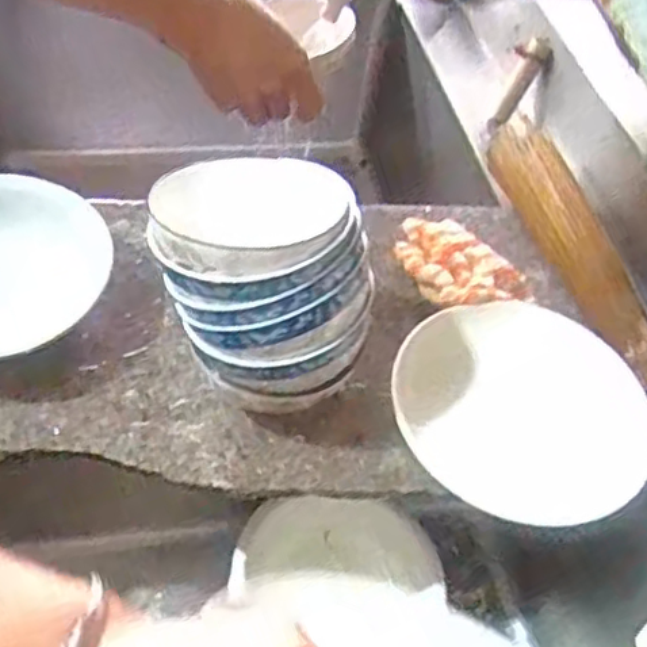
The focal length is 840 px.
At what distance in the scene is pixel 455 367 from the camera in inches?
23.41

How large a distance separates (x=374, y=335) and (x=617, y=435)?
0.582ft

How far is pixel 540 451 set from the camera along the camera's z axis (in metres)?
0.57

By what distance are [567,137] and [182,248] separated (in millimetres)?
498

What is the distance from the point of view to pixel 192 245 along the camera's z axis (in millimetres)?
440

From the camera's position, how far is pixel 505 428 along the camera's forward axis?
0.58 meters

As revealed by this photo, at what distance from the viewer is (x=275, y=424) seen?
56.0 centimetres

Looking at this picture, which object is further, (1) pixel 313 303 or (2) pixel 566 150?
(2) pixel 566 150

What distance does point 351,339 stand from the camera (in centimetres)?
49.6

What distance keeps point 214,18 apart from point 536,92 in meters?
0.31

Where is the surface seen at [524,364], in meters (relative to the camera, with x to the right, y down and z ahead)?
(0.142, 0.029, 0.602)

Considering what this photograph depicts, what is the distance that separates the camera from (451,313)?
60.5cm

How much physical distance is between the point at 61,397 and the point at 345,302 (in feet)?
0.69

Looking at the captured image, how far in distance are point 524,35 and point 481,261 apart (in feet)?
1.00

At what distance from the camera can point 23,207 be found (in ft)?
2.02

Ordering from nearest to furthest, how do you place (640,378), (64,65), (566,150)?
(640,378) < (566,150) < (64,65)

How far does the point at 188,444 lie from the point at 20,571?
0.842 feet

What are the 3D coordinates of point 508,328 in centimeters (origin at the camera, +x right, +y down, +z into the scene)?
(13.3, 0.3, 61.1)

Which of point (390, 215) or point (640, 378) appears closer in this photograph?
point (640, 378)

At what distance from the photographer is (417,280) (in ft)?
2.10

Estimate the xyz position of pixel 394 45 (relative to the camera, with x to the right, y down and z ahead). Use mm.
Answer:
(86, -340, 1029)

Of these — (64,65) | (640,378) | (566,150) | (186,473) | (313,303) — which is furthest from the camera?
(64,65)

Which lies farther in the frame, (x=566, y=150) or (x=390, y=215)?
(x=566, y=150)
